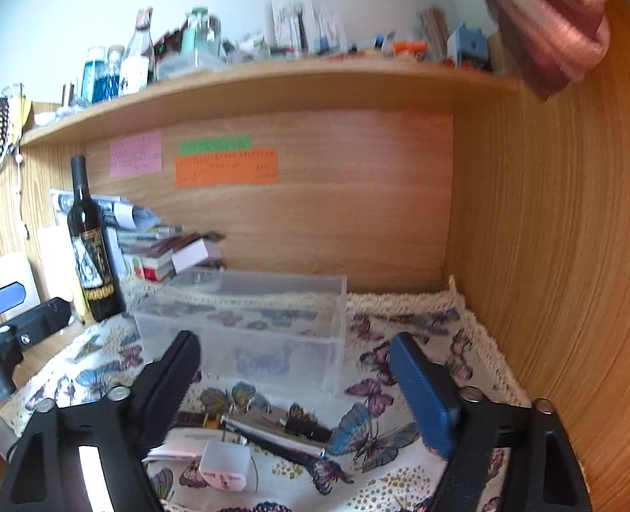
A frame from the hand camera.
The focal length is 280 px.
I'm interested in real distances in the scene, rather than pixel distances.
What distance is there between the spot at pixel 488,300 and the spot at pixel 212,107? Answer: About 0.480m.
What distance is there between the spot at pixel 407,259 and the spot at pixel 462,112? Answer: About 0.287m.
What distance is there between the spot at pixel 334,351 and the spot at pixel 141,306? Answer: About 0.243m.
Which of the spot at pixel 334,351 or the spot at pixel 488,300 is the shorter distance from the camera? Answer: The spot at pixel 334,351.
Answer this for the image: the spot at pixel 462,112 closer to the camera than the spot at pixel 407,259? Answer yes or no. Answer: Yes.
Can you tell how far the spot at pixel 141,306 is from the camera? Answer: About 0.308m.
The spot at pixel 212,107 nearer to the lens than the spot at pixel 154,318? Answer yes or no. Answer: No.
